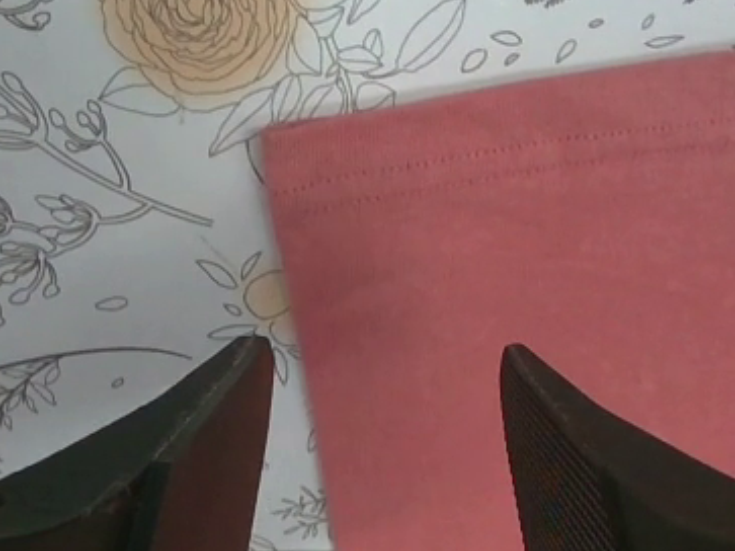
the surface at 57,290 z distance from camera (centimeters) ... 17.6
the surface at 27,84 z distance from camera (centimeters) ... 16.1
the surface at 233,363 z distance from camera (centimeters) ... 12.8
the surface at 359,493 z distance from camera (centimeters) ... 20.6
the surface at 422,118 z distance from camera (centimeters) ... 17.5
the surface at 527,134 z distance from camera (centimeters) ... 18.1
